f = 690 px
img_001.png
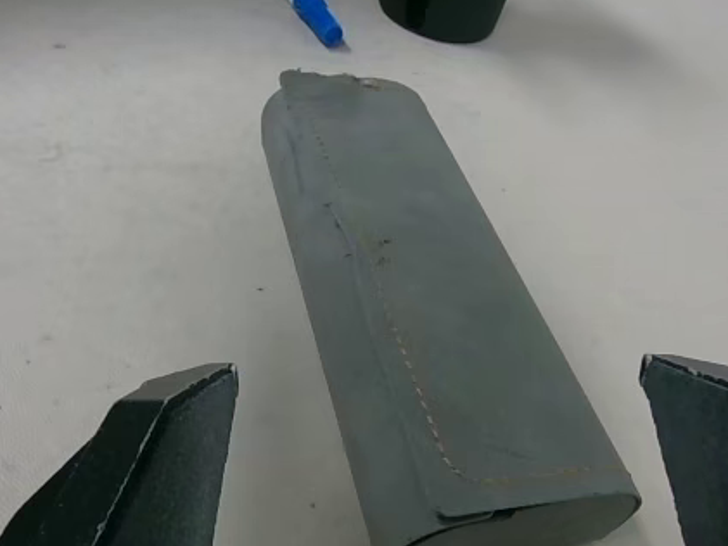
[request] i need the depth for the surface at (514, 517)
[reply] Somewhere near 124 millimetres.
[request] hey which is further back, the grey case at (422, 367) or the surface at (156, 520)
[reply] The farther one is the grey case at (422, 367).
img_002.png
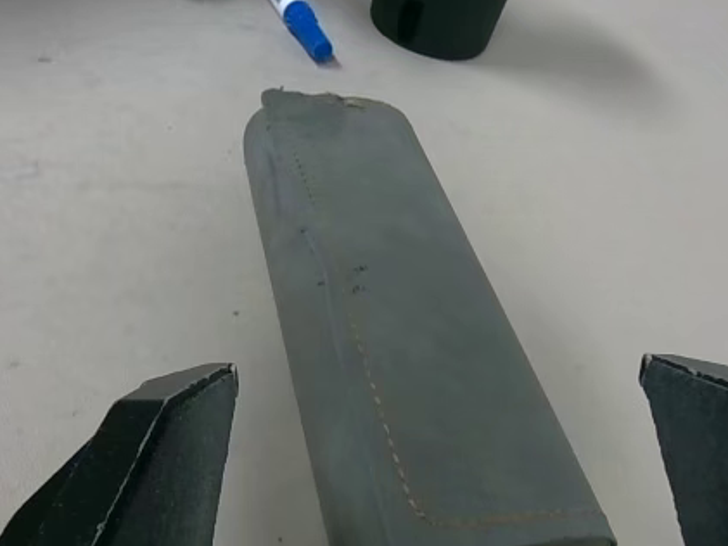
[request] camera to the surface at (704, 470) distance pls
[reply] Looks like 85 millimetres.
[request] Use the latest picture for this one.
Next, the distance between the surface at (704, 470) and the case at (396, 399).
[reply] About 65 millimetres, straight-line.
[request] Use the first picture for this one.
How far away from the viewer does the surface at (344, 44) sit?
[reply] Its depth is about 281 millimetres.
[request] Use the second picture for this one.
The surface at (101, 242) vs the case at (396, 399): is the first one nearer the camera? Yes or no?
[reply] No.
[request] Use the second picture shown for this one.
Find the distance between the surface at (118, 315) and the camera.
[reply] Roughly 171 millimetres.
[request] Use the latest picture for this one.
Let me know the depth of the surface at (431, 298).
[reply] The surface at (431, 298) sits about 163 millimetres away.
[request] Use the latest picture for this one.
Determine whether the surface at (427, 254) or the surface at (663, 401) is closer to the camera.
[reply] The surface at (663, 401) is closer.
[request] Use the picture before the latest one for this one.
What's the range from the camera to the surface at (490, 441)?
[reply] Approximately 132 millimetres.
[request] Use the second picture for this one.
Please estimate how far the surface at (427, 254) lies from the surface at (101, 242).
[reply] Looks like 89 millimetres.
